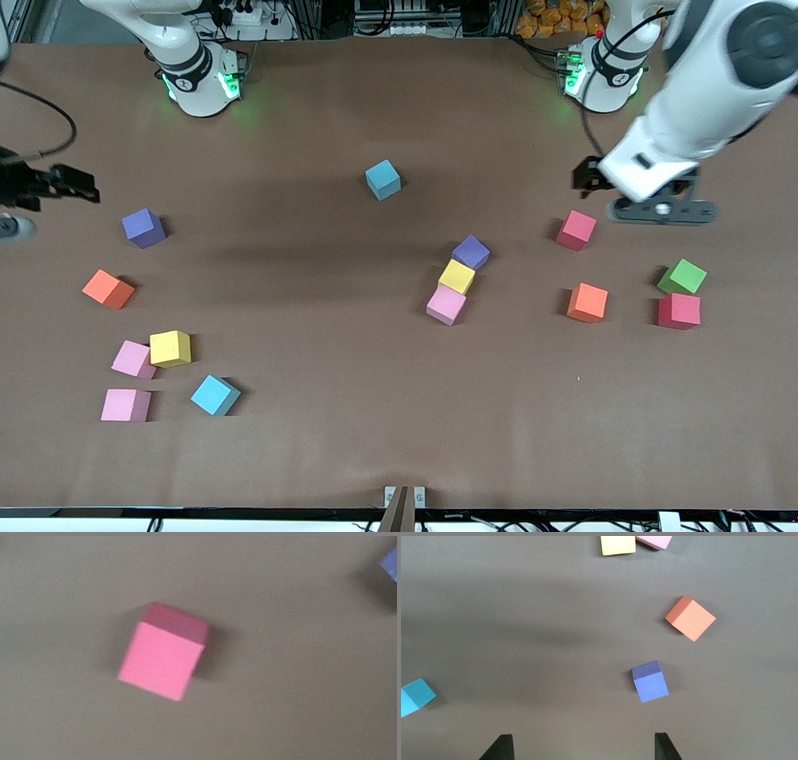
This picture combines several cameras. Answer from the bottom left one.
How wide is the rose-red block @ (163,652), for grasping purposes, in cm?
6.2 centimetres
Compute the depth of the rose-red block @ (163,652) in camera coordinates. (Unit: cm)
48.2 centimetres.
